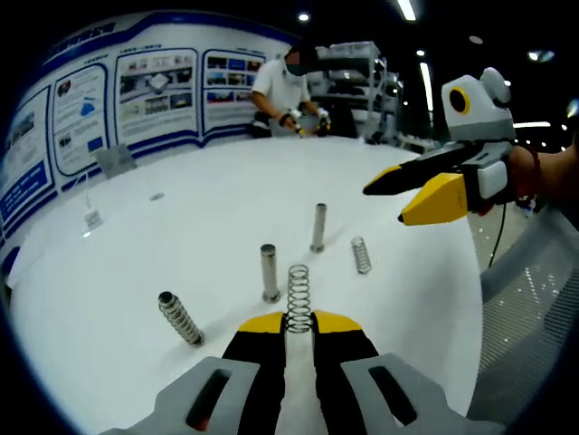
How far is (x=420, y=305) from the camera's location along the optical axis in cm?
15.1

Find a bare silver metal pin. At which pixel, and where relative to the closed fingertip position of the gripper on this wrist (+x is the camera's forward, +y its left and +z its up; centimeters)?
(268, 273), offset (3.0, 2.3, 1.9)

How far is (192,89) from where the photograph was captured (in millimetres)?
1540

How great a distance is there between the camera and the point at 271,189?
0.394 m

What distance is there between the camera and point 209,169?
550 millimetres

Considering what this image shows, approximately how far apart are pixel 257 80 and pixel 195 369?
156.2 centimetres

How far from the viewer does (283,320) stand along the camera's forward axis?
9.6cm

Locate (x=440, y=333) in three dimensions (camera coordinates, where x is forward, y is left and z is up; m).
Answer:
(0.118, -0.138, -0.106)

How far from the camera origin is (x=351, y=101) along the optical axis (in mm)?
2058

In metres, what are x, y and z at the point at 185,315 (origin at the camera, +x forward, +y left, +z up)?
(0.101, 0.071, -0.062)

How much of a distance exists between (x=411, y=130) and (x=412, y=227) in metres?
5.010

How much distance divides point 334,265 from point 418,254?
127mm

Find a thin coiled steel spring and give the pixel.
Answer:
(299, 293)

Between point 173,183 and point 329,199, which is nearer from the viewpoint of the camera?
point 329,199

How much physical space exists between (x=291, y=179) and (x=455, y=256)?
1.253 feet

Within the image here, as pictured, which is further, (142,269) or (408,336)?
(142,269)

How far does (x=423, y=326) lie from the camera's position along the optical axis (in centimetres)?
12.9

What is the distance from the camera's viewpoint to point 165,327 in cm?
12.3

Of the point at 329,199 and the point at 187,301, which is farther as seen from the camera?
the point at 329,199
